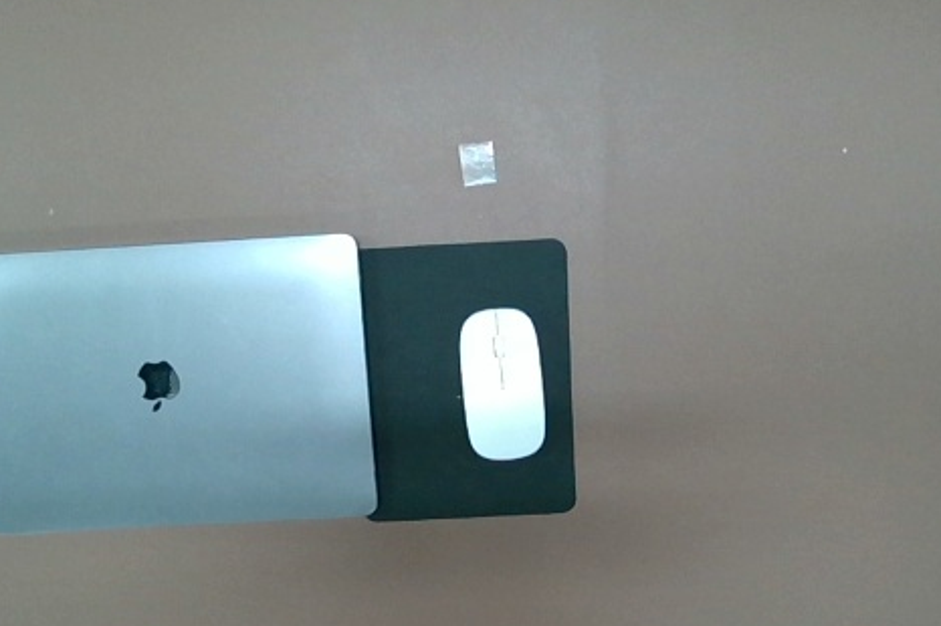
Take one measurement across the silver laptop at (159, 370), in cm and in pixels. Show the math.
Physical span ≈ 20.8 cm
Opposite edges: (153, 247), (168, 523)
Span in the image = sqrt((168 - 153)^2 + (523 - 247)^2) = 276 px
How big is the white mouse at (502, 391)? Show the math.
Physical span ≈ 11.4 cm
Opposite edges: (497, 309), (507, 460)
Span in the image = sqrt((507 - 497)^2 + (460 - 309)^2) = 151 px
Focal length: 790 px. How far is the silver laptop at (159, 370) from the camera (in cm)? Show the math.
Distance = focal length * physical span / span in the image = 790 * 20.8 / 276 = 59.5 cm
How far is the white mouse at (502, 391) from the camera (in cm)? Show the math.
Distance = focal length * physical span / span in the image = 790 * 11.4 / 151 = 59.6 cm
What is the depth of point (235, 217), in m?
0.570
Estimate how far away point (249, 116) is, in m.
0.559
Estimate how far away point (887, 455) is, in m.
0.593
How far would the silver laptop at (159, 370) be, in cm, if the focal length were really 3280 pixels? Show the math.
Distance = focal length * physical span / span in the image = 3280 * 20.8 / 276 = 247.2 cm
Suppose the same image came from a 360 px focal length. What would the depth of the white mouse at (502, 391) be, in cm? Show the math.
Distance = focal length * physical span / span in the image = 360 * 11.4 / 151 = 27.2 cm
